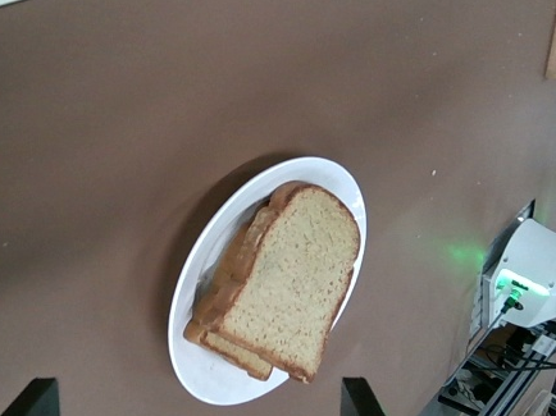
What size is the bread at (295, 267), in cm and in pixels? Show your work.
True size ≈ 13.8 cm
Endpoints: (251, 352), (333, 195)
Apparent size = √((333 − 251)² + (352 − 195)²) = 177 px
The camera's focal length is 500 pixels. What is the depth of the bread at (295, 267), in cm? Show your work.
Distance = focal length × true size / apparent size = 500 × 13.8 / 177 = 39.0 cm
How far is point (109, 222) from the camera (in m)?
0.32
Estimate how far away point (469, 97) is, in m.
0.59
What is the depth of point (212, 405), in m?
0.45
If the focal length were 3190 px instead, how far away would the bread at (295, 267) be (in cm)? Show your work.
Distance = focal length × true size / apparent size = 3190 × 13.8 / 177 = 248.7 cm
